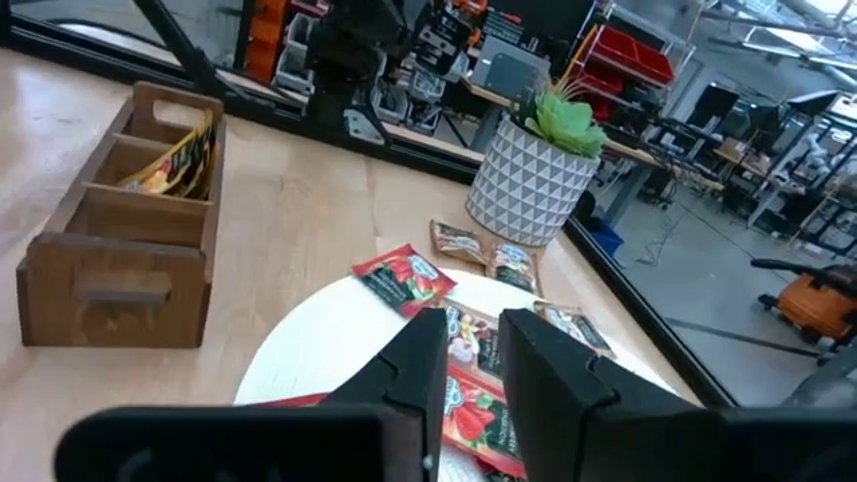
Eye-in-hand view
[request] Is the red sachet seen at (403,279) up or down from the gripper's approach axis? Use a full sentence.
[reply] In the tool frame, the vertical direction toward the red sachet seen at (403,279) is down.
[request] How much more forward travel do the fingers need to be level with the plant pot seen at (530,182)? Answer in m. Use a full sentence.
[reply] Along where the gripper points, the separation between its tips and the plant pot seen at (530,182) is 0.394 m.
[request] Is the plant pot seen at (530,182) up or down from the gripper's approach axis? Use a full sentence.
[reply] In the end effector's frame, the vertical direction toward the plant pot seen at (530,182) is down.
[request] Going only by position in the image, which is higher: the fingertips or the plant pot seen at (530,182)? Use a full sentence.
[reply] In the image, the plant pot seen at (530,182) appears higher than the fingertips.
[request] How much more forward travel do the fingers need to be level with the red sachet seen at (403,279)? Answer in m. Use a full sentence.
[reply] Along where the gripper points, the separation between its tips and the red sachet seen at (403,279) is 0.237 m.
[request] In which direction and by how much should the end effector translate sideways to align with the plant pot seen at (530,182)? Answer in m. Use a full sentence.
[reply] Laterally, the plant pot seen at (530,182) lies away from the gripper tips by 0.105 m right.
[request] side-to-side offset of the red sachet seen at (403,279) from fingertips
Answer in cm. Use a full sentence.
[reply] The lateral shift required before the jaws line up with the red sachet seen at (403,279) is 3.2 cm left.
